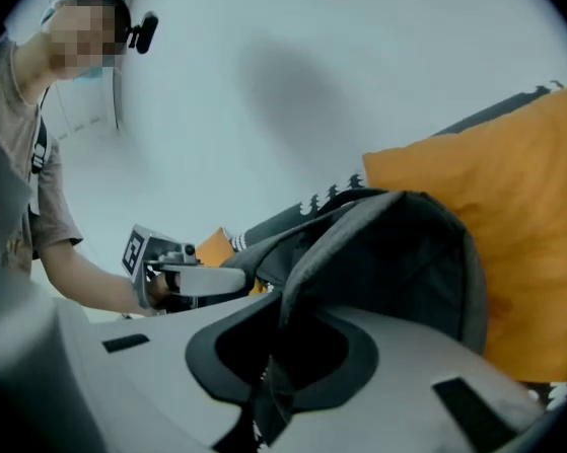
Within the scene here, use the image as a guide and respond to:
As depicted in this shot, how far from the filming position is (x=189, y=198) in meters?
1.038

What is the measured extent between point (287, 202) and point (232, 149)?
309 mm

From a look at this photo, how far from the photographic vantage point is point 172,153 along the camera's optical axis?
32.62 inches

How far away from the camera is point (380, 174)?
23.4 cm

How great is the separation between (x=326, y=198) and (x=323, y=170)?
8.6 cm

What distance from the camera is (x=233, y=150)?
1.815 feet

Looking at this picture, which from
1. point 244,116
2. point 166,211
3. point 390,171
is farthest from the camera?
point 166,211

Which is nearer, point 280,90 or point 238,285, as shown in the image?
point 238,285

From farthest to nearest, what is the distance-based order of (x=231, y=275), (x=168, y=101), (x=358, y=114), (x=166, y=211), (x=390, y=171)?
(x=166, y=211), (x=168, y=101), (x=358, y=114), (x=390, y=171), (x=231, y=275)

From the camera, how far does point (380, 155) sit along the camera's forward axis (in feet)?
0.770

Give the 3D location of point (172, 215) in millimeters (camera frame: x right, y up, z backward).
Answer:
(-1311, 119, -1582)

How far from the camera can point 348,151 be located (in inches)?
13.78

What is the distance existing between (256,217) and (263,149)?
1.077 feet

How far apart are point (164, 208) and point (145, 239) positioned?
78.03 inches

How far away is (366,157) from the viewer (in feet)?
0.874

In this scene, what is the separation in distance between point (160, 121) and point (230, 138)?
720 mm

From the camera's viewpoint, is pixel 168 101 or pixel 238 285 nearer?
pixel 238 285

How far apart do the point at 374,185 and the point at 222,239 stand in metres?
0.905

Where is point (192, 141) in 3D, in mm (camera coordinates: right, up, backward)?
(-476, 437, -656)

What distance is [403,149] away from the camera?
197 millimetres

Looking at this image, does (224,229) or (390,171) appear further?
(224,229)

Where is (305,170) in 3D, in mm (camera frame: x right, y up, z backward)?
(69, 172, -449)

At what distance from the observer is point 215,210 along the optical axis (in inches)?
35.74
